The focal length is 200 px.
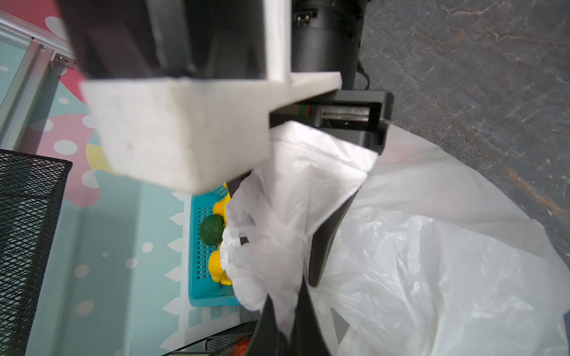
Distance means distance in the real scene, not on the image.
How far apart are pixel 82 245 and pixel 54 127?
23.3 centimetres

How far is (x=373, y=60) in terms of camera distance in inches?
14.20

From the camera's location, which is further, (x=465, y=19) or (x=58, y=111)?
(x=58, y=111)

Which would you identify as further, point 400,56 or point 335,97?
point 400,56

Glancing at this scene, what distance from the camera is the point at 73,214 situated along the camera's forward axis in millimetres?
381

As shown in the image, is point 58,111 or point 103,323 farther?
point 58,111

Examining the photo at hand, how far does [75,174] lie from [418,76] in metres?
0.652

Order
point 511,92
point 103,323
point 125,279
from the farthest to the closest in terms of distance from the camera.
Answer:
point 125,279, point 103,323, point 511,92

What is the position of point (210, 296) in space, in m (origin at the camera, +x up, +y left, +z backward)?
(-0.244, 0.163, -0.416)

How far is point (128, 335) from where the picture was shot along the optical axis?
0.373 m

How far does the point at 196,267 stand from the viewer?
0.480m

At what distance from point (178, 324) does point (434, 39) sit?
0.683 metres

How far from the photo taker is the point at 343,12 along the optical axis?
0.334ft

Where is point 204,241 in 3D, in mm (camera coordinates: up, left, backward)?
(-153, 195, -464)

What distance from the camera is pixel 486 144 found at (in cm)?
23.7

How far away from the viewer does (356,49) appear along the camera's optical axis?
0.112m

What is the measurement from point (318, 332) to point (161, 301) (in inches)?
19.91

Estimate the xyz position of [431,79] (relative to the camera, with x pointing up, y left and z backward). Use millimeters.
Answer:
(126, -209, -291)

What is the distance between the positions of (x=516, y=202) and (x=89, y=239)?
654 mm

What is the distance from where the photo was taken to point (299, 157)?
0.233ft

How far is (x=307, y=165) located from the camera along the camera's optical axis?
0.072m

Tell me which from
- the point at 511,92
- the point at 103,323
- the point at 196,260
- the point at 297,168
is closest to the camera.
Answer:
the point at 297,168
